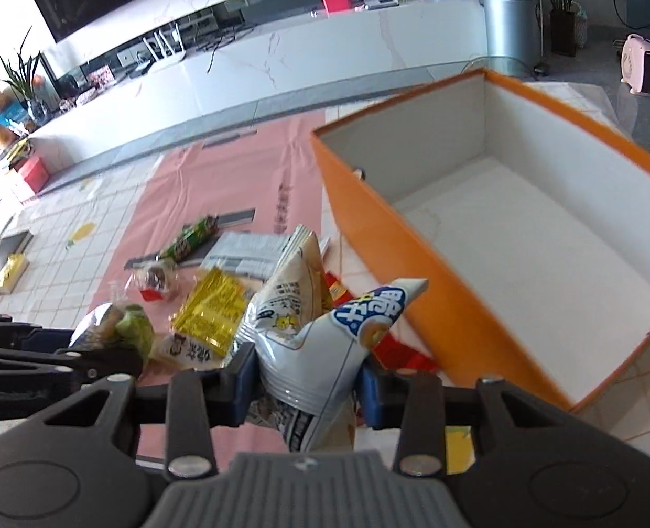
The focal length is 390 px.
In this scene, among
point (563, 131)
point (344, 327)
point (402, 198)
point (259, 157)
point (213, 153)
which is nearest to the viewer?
point (344, 327)

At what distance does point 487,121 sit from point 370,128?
15.7 cm

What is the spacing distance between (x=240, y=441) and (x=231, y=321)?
0.10 metres

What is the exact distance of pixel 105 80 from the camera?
1.80 metres

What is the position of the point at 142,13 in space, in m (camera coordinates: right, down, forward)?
(-0.924, -1.292, 1.554)

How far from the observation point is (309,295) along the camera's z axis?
13.9 cm

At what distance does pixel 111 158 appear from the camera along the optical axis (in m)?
1.78

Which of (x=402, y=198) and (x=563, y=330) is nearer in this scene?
(x=563, y=330)

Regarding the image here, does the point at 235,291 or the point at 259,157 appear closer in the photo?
the point at 235,291

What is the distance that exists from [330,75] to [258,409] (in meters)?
1.79

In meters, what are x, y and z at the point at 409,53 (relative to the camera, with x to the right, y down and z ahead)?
(0.391, -0.952, 1.576)

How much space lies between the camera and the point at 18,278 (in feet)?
1.73

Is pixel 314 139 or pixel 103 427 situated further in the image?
pixel 314 139

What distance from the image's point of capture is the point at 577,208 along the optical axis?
337 millimetres

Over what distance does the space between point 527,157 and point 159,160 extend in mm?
591

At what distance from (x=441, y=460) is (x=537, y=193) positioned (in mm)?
399

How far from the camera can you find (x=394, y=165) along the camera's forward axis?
1.296 ft

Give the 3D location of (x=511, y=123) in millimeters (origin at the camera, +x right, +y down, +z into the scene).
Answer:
(202, -150, 369)

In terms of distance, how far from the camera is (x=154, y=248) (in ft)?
1.56

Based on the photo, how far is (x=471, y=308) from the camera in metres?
0.19

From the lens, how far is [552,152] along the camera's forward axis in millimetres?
336

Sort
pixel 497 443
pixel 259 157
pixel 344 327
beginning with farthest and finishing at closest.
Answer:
pixel 259 157, pixel 344 327, pixel 497 443

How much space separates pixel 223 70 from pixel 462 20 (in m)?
1.12
